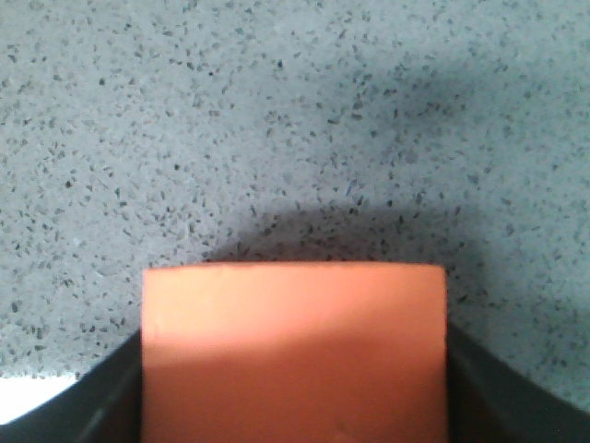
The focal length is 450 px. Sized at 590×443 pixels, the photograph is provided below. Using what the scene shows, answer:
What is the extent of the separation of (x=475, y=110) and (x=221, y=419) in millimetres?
128

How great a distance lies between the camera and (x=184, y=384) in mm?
86

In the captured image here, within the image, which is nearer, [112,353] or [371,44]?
[112,353]

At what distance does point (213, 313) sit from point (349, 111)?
0.309 feet

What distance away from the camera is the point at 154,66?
0.15 metres

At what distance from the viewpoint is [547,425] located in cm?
6.8

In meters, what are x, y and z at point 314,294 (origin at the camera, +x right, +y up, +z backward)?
(0.004, -0.016, -0.088)

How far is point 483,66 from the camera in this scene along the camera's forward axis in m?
0.16

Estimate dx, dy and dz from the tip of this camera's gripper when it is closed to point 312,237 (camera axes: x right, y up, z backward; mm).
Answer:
(4, 23, -34)

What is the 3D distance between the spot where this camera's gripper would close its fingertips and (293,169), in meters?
0.06

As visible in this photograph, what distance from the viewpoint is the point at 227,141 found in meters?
0.15

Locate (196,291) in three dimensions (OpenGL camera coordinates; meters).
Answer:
(-0.018, -0.015, -0.088)

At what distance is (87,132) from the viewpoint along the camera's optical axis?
0.15 metres

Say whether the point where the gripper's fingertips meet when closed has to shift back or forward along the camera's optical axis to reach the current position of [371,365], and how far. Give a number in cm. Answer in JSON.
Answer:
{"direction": "back", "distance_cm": 3.0}

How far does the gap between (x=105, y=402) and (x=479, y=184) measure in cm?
12.9

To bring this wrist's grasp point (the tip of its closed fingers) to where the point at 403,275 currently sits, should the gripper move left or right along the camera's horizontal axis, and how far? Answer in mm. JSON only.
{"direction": "right", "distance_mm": 19}

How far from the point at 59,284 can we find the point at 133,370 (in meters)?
0.07

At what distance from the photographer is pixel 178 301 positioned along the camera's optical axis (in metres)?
0.09

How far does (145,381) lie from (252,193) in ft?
0.25

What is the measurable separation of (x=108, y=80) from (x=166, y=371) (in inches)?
4.23

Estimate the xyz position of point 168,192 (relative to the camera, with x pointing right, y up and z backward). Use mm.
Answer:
(-41, 6, -150)

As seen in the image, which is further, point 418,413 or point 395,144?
point 395,144

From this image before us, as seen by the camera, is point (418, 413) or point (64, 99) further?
point (64, 99)

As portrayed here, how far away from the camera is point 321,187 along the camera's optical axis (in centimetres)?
15.3

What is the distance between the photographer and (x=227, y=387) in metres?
0.09
